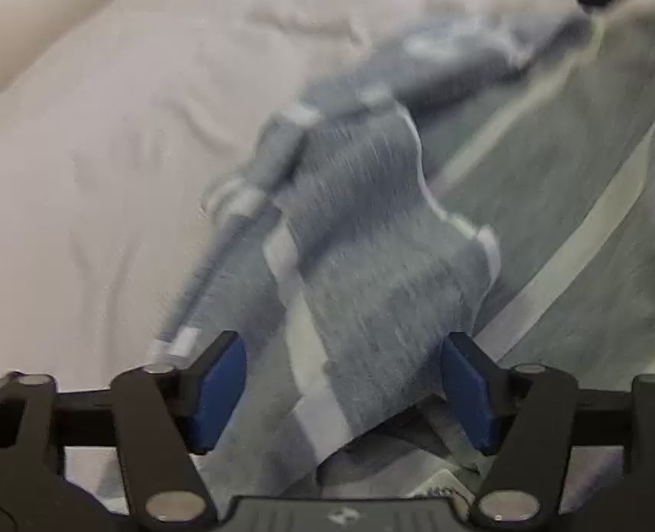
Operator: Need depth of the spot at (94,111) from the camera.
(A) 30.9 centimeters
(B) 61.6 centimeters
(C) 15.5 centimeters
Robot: B
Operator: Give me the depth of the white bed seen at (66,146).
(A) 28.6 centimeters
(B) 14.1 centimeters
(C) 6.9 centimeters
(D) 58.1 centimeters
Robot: D
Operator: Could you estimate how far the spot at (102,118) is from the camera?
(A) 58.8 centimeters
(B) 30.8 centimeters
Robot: A
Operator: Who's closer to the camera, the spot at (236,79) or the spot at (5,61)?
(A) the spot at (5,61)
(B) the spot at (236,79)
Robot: B
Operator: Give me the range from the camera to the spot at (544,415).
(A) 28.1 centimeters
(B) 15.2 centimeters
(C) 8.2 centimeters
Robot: C
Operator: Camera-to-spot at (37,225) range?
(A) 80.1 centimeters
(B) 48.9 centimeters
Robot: B
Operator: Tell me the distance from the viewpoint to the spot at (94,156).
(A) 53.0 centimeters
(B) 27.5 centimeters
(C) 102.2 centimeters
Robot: A
